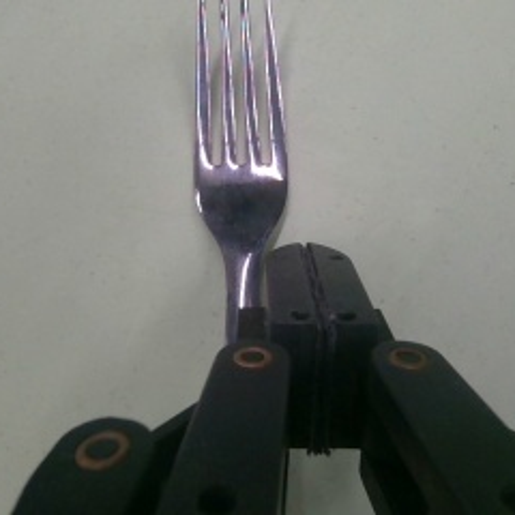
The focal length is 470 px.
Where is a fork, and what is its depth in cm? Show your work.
Position in the image: (241, 177)
Endpoints: (196, 172), (286, 172)
Span in the image = 286 - 196 = 90 px
Real span ~ 2.4 cm
Depth = focal length * real span / span in the image = 470 * 2.4 / 90 = 12.5 cm
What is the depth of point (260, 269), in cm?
11.6
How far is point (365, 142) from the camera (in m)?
0.126
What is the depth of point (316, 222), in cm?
12.1
